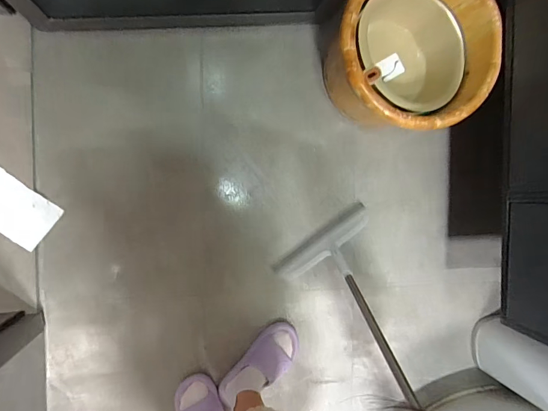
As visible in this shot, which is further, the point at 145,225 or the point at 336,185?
the point at 336,185

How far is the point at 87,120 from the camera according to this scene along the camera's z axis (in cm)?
88.1

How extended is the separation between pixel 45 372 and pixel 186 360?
35.1 cm

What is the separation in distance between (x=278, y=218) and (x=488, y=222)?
61.9 centimetres

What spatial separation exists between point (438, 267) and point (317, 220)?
0.401 meters

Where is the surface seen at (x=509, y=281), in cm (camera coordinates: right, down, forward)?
(50.8, 16.5, 80.7)

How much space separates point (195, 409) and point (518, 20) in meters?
1.182

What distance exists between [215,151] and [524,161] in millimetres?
701

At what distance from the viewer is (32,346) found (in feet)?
2.750

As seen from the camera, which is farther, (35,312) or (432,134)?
(432,134)

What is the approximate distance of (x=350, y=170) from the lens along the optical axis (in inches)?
40.44

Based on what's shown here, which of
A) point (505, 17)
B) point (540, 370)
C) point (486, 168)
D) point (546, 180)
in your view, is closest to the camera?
point (546, 180)

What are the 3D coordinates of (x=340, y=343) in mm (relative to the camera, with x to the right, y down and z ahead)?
(190, 402, 1063)

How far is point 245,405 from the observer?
86.5cm

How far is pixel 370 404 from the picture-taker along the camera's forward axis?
3.589ft

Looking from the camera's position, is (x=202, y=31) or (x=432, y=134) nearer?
(x=202, y=31)

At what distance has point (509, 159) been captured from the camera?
0.799 meters

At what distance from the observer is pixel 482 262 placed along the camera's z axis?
106.6cm

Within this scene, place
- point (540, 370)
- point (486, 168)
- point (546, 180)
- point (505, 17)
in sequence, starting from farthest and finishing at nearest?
point (486, 168) → point (540, 370) → point (505, 17) → point (546, 180)

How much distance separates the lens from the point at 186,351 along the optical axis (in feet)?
3.221

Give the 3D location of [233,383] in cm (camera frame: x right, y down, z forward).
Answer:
(-11.3, 48.0, 96.9)

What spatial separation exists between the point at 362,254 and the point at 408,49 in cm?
57.7

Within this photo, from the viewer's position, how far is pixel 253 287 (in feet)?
3.188
